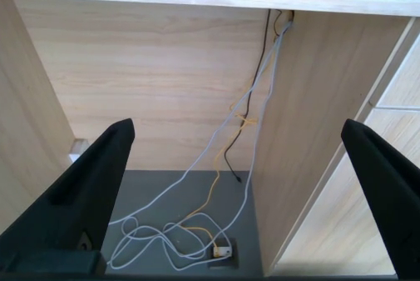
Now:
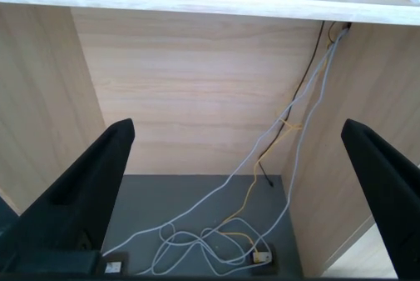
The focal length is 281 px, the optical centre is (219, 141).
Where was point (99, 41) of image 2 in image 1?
[49, 35]
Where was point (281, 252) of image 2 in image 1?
[242, 246]
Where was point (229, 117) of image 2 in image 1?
[188, 112]
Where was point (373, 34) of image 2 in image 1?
[307, 26]
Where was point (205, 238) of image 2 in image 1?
[166, 233]
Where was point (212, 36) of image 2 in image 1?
[160, 30]
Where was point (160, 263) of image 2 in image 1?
[120, 256]
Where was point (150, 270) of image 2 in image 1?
[109, 264]
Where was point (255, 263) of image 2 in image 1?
[215, 258]
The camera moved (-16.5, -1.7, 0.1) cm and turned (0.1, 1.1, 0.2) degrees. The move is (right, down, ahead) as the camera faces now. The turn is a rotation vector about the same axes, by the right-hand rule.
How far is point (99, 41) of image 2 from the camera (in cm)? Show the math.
Match in image 1: (49, 35)
Lens distortion: small
Without the rotation = (49, 35) rotated by (-0.1, -1.1, -0.2) degrees = (41, 35)
Parallax in x = 41 − 99 = -58 px
Pixels from centre = 41 − 219 = -178 px
Depth = (focal length × move right − pixels from centre × move ahead) ÷ parallax = (281 × (-16.5) − (-178) × 0.1) ÷ (-58) = (-4636.5 − (-17.8)) ÷ (-58) = -4618.7 ÷ (-58) = 79.6 cm
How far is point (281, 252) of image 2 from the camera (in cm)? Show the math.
Match in image 1: (242, 246)
Lens distortion: small
Without the rotation = (242, 246) rotated by (-0.1, -1.1, -0.2) degrees = (237, 246)
Parallax in x = 237 − 281 = -44 px
Pixels from centre = 237 − 219 = 18 px
Depth = (focal length × move right − pixels from centre × move ahead) ÷ parallax = (281 × (-16.5) − 18 × 0.1) ÷ (-44) = (-4636.5 − 1.8) ÷ (-44) = -4638.3 ÷ (-44) = 105.4 cm
